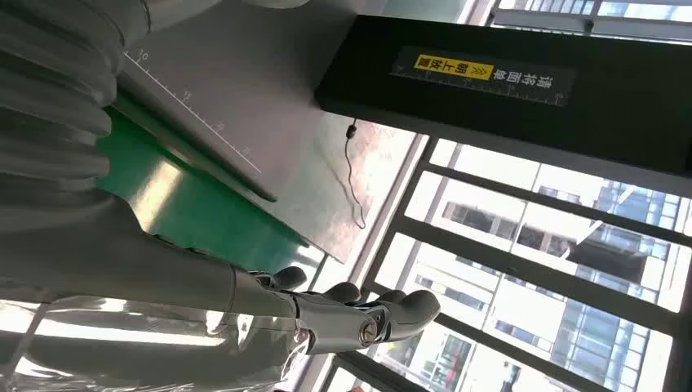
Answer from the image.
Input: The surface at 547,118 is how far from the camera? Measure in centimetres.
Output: 33.6 cm or so.
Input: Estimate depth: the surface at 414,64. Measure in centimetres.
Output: About 40.8 cm.
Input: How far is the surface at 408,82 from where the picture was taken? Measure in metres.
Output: Roughly 0.402 m.
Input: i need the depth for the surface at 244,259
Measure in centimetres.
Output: It's roughly 53.0 cm from the lens.
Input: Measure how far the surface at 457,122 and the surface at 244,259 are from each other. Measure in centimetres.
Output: Just about 35.8 cm.
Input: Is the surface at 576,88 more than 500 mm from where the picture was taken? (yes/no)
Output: no
